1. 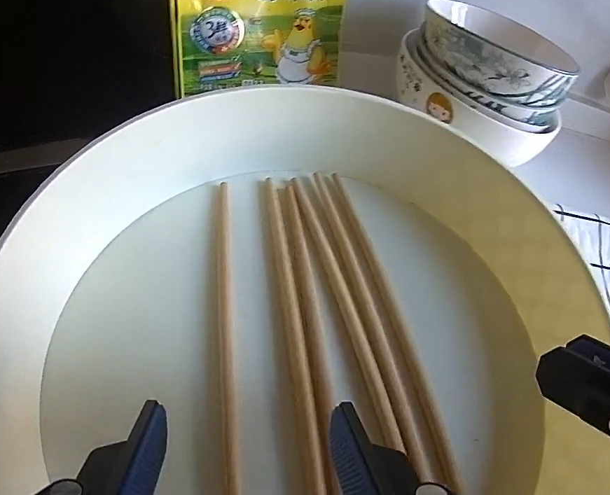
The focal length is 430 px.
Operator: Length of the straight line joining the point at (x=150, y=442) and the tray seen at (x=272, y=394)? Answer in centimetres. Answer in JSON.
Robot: {"estimate_cm": 9.4}
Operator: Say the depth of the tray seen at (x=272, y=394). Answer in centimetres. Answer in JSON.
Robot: {"estimate_cm": 18.3}
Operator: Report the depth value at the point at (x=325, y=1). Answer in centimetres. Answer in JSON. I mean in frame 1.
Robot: {"estimate_cm": 28.6}
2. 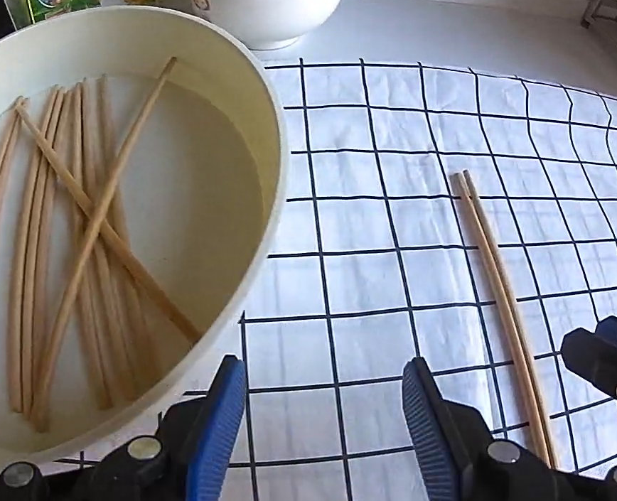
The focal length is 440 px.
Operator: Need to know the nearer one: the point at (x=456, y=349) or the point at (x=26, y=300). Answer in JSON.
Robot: {"estimate": "point at (x=26, y=300)"}
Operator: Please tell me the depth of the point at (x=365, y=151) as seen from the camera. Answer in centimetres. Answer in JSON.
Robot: {"estimate_cm": 30.0}
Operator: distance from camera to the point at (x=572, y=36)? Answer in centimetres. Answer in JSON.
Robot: {"estimate_cm": 43.8}
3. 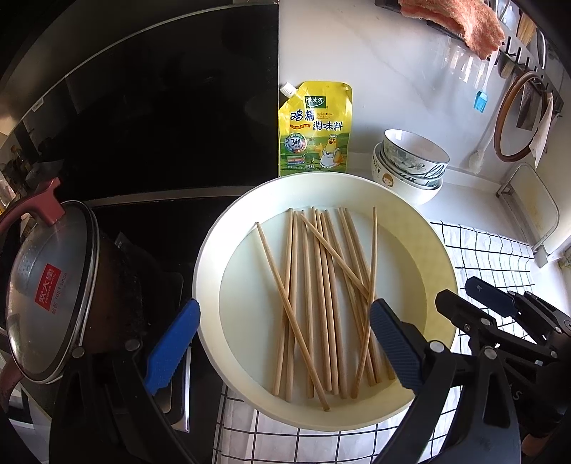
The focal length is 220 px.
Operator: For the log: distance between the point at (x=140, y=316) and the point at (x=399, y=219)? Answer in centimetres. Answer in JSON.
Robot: {"estimate_cm": 34.4}
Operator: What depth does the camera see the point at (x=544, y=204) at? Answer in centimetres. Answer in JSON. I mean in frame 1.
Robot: {"estimate_cm": 20.8}
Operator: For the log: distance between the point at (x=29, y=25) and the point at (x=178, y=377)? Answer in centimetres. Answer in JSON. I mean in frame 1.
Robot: {"estimate_cm": 22.1}
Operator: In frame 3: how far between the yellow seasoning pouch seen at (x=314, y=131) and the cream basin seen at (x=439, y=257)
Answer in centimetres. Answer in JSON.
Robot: {"estimate_cm": 27.4}
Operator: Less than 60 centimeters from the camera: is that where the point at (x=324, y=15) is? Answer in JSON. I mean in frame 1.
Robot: {"estimate": true}
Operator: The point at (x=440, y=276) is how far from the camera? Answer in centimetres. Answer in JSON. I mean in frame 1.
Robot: {"estimate_cm": 23.9}
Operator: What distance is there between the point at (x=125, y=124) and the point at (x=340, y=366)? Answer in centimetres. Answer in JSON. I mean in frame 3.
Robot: {"estimate_cm": 43.5}
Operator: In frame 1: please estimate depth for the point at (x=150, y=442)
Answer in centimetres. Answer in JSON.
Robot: {"estimate_cm": 9.4}
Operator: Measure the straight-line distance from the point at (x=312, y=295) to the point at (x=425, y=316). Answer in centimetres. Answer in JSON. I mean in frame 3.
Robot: {"estimate_cm": 15.5}
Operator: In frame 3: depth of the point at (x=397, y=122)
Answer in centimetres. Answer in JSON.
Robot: {"estimate_cm": 32.8}
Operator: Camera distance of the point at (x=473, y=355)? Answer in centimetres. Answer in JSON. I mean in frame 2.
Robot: {"estimate_cm": 23.5}
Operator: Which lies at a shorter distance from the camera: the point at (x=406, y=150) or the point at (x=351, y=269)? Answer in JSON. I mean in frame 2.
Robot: {"estimate": "point at (x=351, y=269)"}
